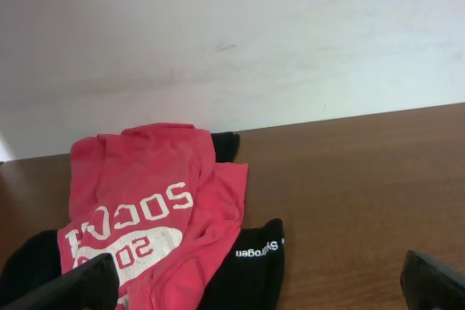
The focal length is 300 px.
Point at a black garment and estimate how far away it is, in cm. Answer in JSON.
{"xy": [237, 304], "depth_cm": 26.0}
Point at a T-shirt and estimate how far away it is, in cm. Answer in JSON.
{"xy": [157, 198], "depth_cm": 38.8}
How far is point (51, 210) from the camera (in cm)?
44.3
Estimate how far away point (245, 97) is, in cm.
59.1
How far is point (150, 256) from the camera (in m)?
0.29
